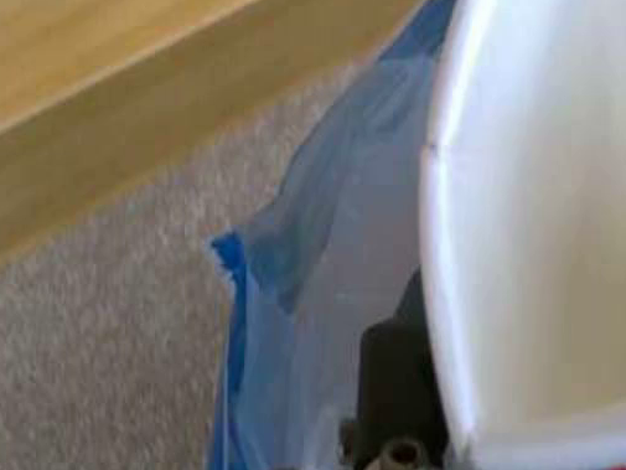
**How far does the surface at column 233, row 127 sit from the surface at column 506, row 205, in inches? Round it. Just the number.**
10

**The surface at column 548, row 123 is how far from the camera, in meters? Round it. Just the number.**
0.12

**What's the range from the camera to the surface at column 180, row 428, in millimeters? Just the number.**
317

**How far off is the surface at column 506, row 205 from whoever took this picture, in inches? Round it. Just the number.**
5

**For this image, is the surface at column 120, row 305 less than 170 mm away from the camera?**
No

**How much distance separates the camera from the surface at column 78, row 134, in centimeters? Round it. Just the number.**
29

